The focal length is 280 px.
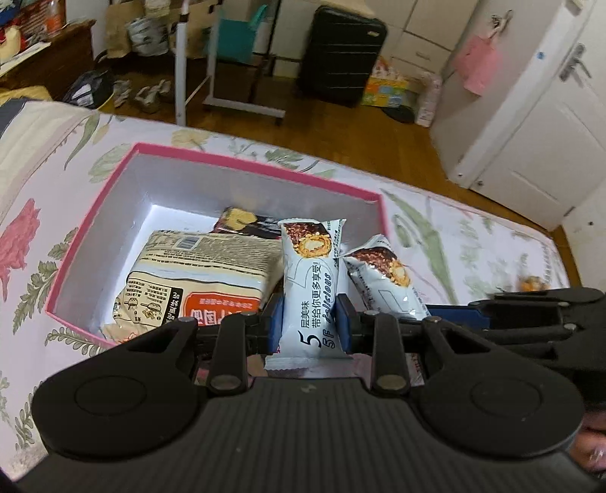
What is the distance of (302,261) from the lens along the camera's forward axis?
159 mm

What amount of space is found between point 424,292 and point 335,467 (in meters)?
0.368

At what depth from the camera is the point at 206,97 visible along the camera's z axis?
1.095 m

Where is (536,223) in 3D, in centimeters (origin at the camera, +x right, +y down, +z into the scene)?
(149.0, -7.4, 137.5)

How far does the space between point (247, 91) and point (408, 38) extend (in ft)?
3.145

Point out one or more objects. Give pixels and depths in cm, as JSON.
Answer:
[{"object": "pink box", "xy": [212, 159], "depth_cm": 27.6}, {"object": "large cream packet", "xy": [197, 273], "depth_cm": 22.7}, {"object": "dark packet", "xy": [246, 222], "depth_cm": 31.8}, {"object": "floral sheet", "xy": [474, 231], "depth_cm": 46.9}, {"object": "pale blue snack bar", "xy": [311, 281], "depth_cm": 15.2}]

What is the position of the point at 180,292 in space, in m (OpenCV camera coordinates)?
(-0.105, 0.049, 0.217)

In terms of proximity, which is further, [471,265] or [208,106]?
[208,106]

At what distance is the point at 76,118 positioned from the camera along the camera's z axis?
0.411 m

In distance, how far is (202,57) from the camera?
1082 millimetres

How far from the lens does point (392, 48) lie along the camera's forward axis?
1302 mm

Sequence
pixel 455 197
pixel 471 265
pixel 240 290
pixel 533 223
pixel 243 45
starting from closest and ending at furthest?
pixel 240 290 < pixel 471 265 < pixel 243 45 < pixel 455 197 < pixel 533 223

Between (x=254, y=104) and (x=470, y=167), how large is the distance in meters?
1.104

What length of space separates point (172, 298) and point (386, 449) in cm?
21.7

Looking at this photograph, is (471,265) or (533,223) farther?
(533,223)

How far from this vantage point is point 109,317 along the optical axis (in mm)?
245

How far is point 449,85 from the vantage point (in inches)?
52.64

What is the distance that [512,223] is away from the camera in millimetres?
536
